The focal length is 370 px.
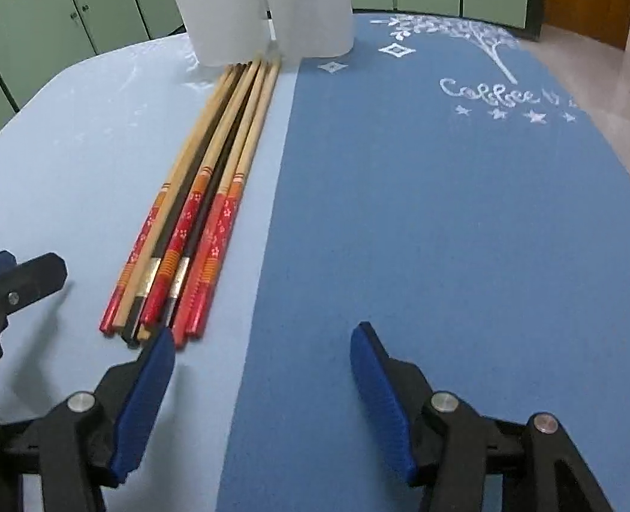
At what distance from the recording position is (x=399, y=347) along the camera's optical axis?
4.98 inches

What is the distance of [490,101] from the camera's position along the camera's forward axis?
0.218 meters

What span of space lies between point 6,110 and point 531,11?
2.514 m

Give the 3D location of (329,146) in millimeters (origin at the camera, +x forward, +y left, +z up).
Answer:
(197, -9, 60)

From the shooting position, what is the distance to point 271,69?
25.8 cm

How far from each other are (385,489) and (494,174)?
15.6 centimetres

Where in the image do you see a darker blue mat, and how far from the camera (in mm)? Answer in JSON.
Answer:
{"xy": [442, 239], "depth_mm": 153}

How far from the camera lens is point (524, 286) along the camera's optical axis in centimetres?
13.5

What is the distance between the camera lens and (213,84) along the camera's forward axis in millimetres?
261

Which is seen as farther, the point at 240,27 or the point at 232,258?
the point at 240,27

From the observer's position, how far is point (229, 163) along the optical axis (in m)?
0.188

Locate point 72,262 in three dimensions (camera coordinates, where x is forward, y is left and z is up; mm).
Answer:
(162, 126, -5)

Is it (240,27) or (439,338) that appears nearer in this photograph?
(439,338)

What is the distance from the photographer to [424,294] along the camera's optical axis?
0.138 m

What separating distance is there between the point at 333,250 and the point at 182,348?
73 millimetres

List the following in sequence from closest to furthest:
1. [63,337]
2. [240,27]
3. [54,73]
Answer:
[63,337], [240,27], [54,73]

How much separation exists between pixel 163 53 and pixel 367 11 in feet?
6.008

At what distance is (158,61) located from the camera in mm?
314
